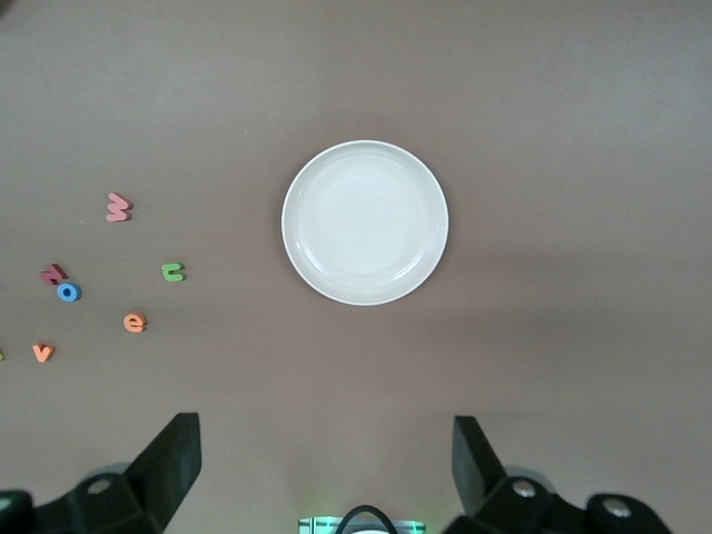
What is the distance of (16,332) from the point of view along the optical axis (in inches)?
22.98

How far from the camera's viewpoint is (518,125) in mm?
505

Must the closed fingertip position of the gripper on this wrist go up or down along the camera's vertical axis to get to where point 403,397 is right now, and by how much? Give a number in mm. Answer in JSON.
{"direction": "down", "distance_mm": 121}

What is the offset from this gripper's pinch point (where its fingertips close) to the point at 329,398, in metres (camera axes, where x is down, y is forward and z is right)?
(0.123, 0.441, -0.030)

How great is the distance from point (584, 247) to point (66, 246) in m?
0.66

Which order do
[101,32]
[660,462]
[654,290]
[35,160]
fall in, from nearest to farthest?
[101,32] < [35,160] < [654,290] < [660,462]

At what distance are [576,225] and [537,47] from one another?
0.704 feet

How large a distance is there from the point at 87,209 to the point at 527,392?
0.63 metres

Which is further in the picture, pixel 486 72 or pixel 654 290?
pixel 654 290

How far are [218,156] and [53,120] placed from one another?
200 millimetres

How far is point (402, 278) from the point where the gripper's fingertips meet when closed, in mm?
389

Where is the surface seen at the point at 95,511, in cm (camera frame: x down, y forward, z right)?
(5.5, 9.7, -6.0)

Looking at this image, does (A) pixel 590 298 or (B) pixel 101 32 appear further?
(A) pixel 590 298

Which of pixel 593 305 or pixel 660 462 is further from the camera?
pixel 660 462

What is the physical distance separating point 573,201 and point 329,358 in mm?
371

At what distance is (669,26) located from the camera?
1.560 feet

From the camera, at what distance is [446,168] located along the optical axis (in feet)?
1.70

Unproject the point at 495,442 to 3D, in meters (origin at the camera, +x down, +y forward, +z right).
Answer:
(0.251, 0.619, 0.198)

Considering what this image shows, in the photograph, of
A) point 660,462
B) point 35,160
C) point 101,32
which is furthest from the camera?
point 660,462

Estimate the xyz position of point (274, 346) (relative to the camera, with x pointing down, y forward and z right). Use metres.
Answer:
(0.106, 0.585, -0.115)

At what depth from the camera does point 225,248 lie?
549mm

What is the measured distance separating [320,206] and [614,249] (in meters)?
0.38

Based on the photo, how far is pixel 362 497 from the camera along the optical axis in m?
0.65

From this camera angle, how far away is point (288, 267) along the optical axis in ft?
1.82

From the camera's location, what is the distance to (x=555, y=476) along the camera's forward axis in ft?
2.08

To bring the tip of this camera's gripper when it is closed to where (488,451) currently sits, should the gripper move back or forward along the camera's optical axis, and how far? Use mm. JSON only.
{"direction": "back", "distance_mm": 41}

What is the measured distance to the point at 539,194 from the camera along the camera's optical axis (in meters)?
0.53
